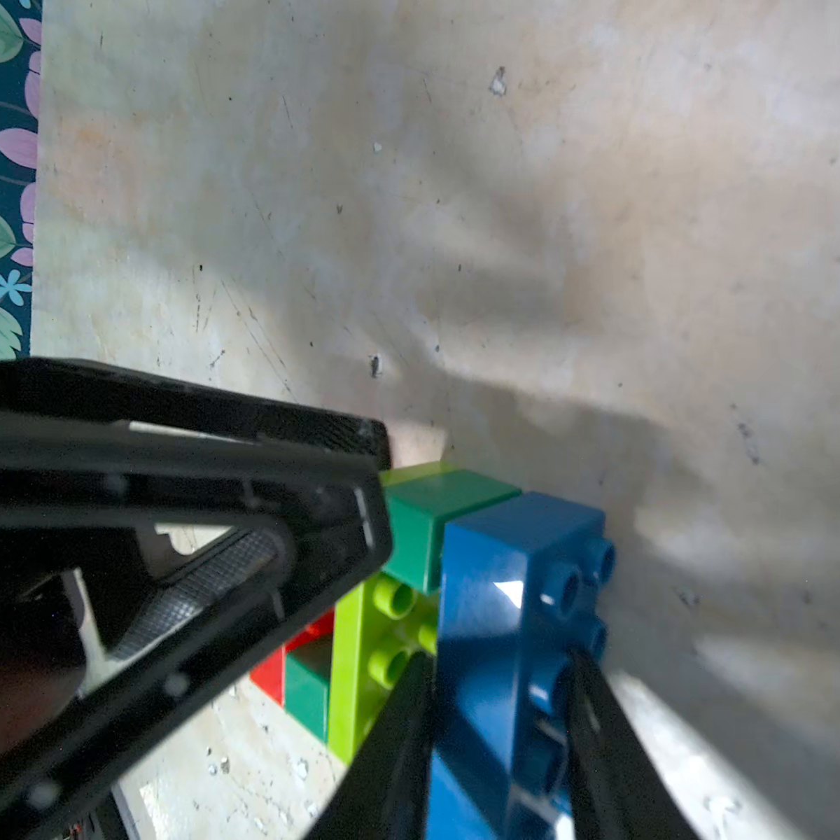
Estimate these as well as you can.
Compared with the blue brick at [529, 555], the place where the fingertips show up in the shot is lower.
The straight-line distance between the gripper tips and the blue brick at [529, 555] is 3.4 cm.
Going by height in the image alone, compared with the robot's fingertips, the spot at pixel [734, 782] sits lower.
